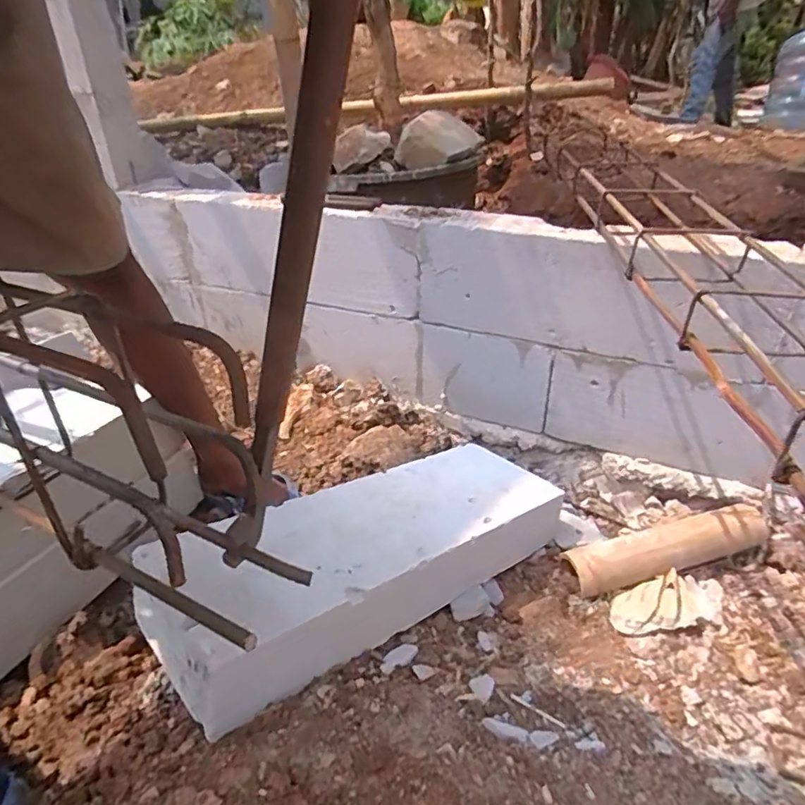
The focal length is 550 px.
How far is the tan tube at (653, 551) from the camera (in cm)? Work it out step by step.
Edge pixels: (576, 576), (765, 520)
True span ≈ 31.5 cm
Span in pixels = √((765 − 576)² + (576 − 520)²) = 197 px
Depth = focal length × true span ÷ span in pixels = 550 × 31.5 ÷ 197 = 87.9 cm
